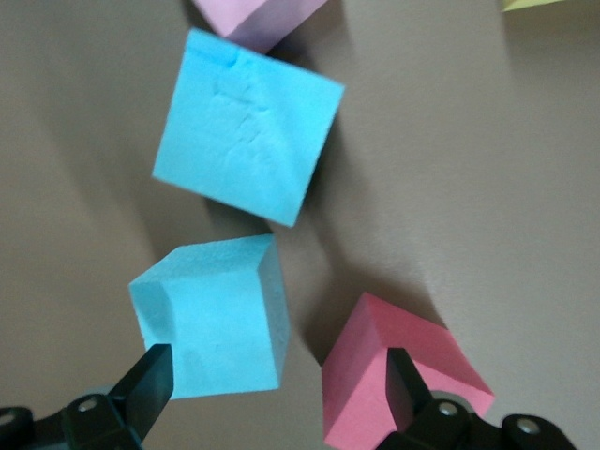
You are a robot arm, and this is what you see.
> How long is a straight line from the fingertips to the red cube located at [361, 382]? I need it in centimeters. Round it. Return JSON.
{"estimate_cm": 4}
